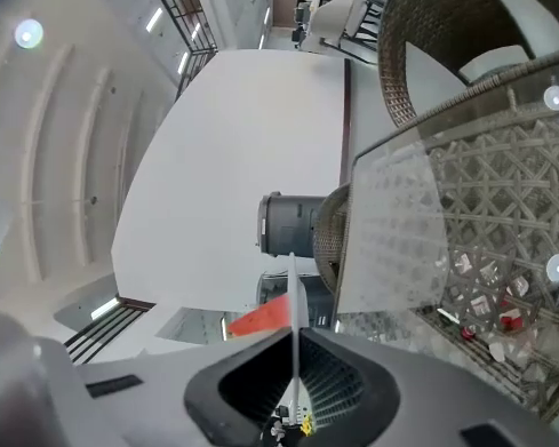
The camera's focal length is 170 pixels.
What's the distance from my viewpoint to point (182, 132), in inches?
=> approximately 82.0 in
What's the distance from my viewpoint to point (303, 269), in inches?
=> approximately 77.2 in
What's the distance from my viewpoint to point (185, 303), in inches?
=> approximately 86.6 in
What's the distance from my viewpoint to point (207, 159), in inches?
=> approximately 82.9 in
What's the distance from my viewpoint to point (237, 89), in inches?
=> approximately 81.6 in
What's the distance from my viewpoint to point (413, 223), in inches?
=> approximately 9.8 in
